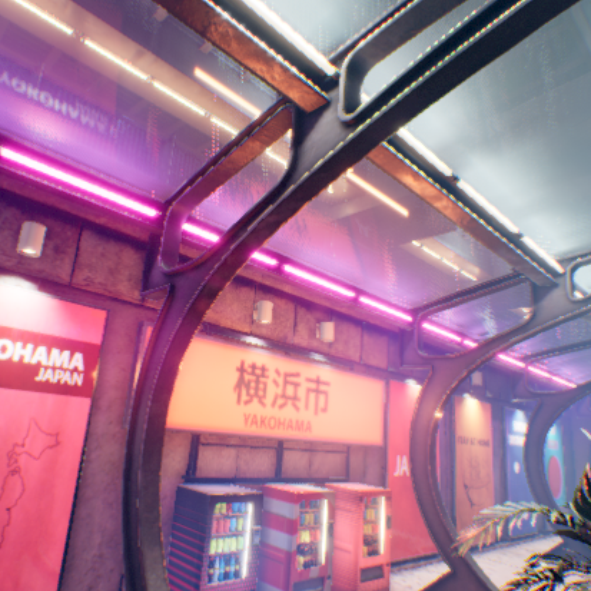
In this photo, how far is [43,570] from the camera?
5.63 m

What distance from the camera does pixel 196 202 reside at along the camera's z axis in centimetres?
666

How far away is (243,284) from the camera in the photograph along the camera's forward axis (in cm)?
908

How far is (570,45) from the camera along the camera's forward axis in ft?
51.7

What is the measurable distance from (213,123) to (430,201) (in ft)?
41.4

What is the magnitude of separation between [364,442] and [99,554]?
6266mm

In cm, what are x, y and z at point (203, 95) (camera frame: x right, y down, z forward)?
(-320, -686, 1570)

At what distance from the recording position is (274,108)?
546 cm

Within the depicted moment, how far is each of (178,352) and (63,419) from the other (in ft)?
6.54

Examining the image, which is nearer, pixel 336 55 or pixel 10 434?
pixel 336 55

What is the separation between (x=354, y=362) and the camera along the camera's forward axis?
37.4 ft

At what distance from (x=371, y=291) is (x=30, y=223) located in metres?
8.59

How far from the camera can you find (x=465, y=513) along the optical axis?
554 inches

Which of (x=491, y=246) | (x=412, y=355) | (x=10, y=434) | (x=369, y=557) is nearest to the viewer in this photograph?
(x=10, y=434)

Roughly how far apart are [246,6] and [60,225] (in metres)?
4.17

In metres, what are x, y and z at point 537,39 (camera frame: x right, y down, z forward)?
(7.31, -7.82, 15.02)

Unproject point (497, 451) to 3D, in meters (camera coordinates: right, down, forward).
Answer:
(6.98, 5.50, 16.64)

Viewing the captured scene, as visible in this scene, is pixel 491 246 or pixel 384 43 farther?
pixel 491 246

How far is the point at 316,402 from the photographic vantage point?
9767 millimetres

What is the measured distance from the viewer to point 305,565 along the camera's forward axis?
25.9 ft

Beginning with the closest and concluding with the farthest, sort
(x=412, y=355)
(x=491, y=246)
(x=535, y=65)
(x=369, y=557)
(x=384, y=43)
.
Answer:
(x=384, y=43)
(x=491, y=246)
(x=369, y=557)
(x=412, y=355)
(x=535, y=65)

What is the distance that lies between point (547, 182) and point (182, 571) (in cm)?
1744

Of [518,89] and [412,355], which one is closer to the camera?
[412,355]
